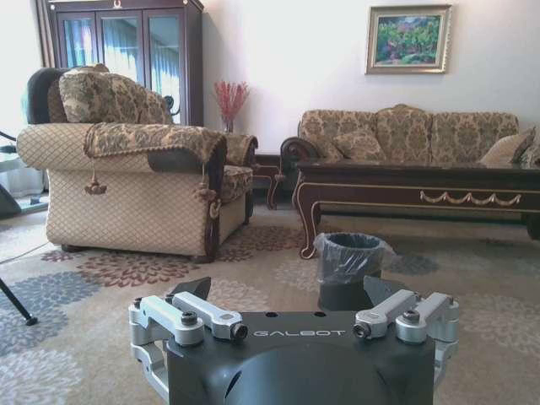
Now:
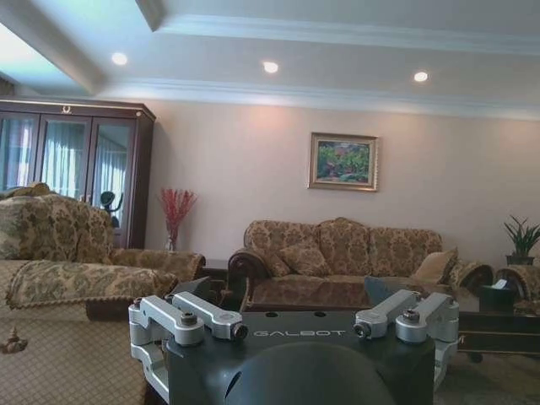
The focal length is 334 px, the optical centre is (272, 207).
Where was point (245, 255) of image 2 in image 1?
[298, 140]
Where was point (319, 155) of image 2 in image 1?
[379, 35]
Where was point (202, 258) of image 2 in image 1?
[253, 138]
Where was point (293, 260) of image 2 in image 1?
[346, 147]
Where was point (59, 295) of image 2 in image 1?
[124, 146]
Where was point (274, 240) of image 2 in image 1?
[328, 129]
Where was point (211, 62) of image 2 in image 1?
out of view
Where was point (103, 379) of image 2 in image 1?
[169, 222]
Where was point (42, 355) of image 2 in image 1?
[121, 203]
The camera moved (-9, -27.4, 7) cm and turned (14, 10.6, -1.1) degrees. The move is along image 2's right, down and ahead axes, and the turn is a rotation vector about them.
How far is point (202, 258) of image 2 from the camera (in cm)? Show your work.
Same point in image 1: (253, 138)
Lens distortion: small
Corrected for the turn = (253, 138) rotated by (-14, -10.6, 1.1) degrees = (191, 219)
Disparity in y = 219 − 258 = -39 px
Pixels from centre = 219 − 207 = 12 px
Depth = (focal length × move down − pixels from centre × move ahead) / disparity = (334 × (-27.4) − 12 × 7) / (-39) = (-9151.6 − 84) / (-39) = -9235.6 / (-39) = 236.8 cm
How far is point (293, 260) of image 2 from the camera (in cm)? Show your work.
Same point in image 1: (346, 147)
Lens distortion: small
Corrected for the turn = (346, 147) rotated by (-14, -10.6, 1.1) degrees = (283, 231)
Disparity in y = 231 − 260 = -29 px
Pixels from centre = 231 − 207 = 24 px
Depth = (focal length × move down − pixels from centre × move ahead) / disparity = (334 × (-27.4) − 24 × 7) / (-29) = (-9151.6 − 168) / (-29) = -9319.6 / (-29) = 321.4 cm
